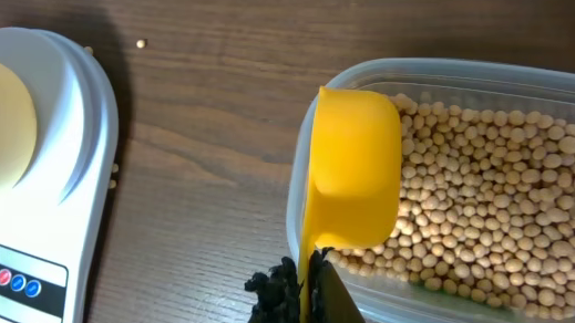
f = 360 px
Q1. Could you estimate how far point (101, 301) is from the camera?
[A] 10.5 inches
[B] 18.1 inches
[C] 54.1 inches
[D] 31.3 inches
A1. [A] 10.5 inches

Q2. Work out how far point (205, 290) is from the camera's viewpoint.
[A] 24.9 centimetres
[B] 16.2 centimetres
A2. [A] 24.9 centimetres

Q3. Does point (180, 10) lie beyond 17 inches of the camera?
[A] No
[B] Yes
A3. [A] No

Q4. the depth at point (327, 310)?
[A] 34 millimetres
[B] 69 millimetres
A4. [B] 69 millimetres

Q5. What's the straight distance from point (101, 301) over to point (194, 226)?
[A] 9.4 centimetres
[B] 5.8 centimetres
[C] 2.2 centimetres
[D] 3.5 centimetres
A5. [A] 9.4 centimetres

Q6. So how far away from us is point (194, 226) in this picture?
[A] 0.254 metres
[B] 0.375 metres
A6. [A] 0.254 metres

